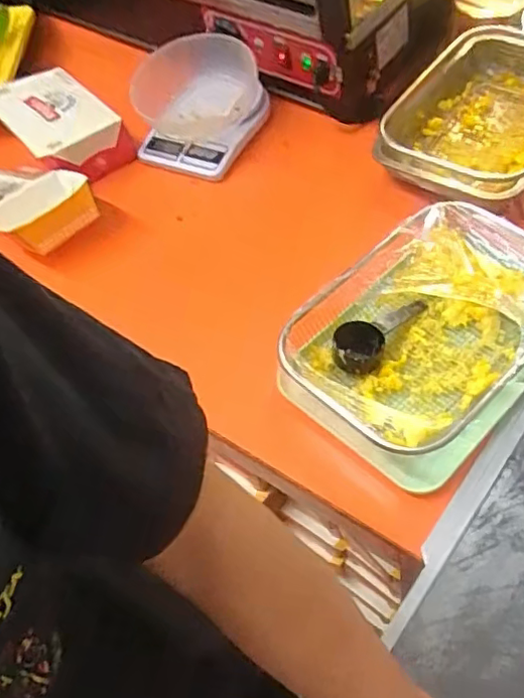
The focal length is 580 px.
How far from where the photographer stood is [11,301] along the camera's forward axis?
28.8 centimetres

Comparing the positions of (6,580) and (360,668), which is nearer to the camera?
(6,580)

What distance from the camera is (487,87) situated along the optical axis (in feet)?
2.864

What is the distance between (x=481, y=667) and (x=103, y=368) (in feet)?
1.264

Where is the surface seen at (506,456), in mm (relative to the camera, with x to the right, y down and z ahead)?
(244, 107, 536)

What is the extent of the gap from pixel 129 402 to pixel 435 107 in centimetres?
71.1

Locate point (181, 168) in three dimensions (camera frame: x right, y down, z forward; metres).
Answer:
(-0.099, -0.246, 0.908)

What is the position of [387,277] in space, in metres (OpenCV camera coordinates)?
(0.138, -0.073, 0.623)

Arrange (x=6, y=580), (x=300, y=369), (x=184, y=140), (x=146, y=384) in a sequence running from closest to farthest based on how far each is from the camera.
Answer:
(x=6, y=580) < (x=146, y=384) < (x=300, y=369) < (x=184, y=140)

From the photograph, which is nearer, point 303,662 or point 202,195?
point 303,662

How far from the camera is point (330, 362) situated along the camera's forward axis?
24.81 inches

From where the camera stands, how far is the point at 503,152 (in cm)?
79.8

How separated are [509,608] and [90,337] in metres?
0.406

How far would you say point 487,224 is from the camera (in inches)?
24.61

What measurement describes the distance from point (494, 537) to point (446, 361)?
0.649 feet

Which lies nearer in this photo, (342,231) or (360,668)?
(360,668)

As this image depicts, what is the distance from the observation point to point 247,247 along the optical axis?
890mm

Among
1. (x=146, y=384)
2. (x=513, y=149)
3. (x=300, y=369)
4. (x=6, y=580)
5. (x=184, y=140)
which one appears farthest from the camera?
(x=184, y=140)

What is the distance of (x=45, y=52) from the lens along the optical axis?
1.223m

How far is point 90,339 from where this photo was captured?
0.311m

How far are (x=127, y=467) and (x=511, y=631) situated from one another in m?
0.365

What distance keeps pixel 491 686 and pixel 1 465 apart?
407mm

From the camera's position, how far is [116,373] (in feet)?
1.040
